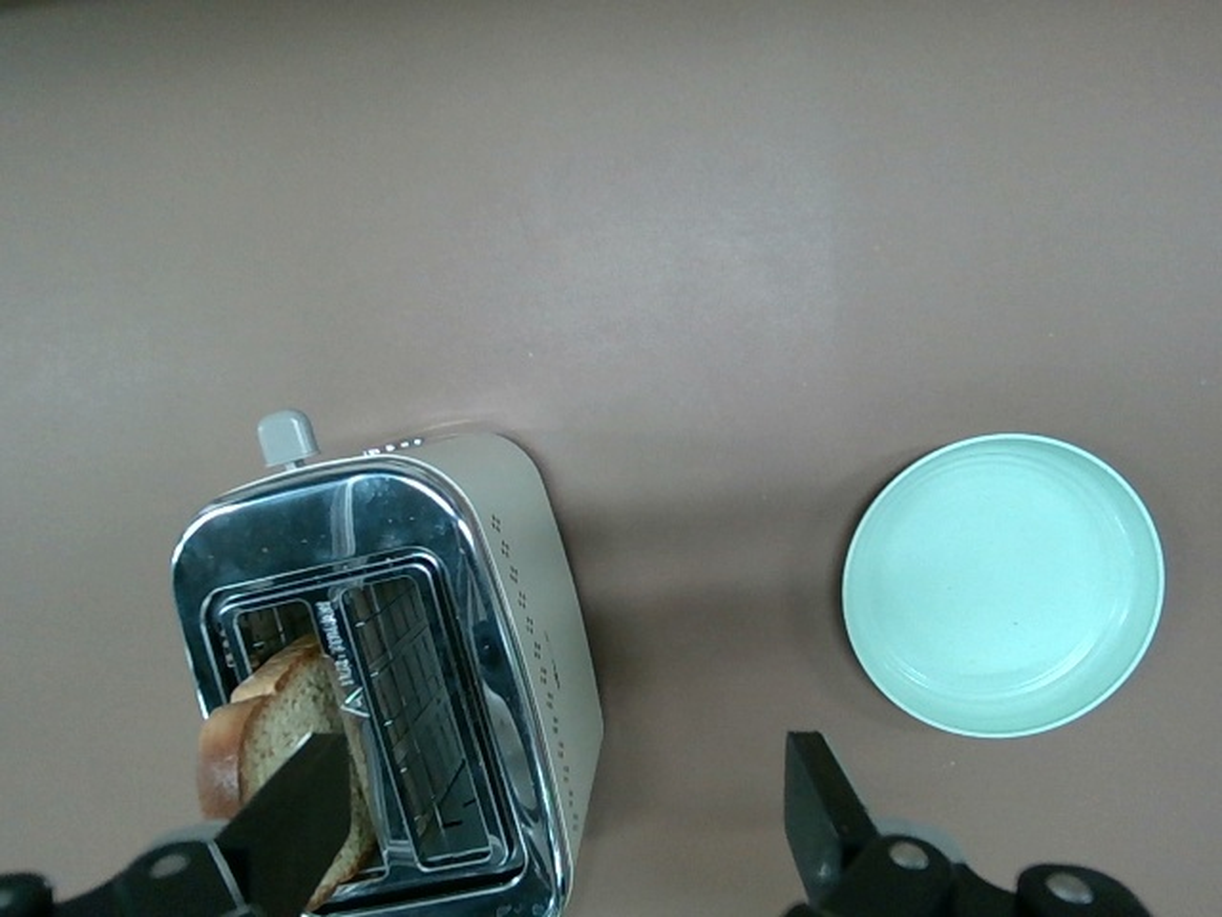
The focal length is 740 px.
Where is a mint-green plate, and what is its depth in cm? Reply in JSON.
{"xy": [1003, 568], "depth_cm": 48.3}
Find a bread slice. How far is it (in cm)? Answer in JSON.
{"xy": [287, 702], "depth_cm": 32.7}
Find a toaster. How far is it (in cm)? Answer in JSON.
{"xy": [413, 553], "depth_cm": 32.3}
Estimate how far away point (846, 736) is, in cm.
50.8
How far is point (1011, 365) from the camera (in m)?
0.470
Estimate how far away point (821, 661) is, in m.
0.503
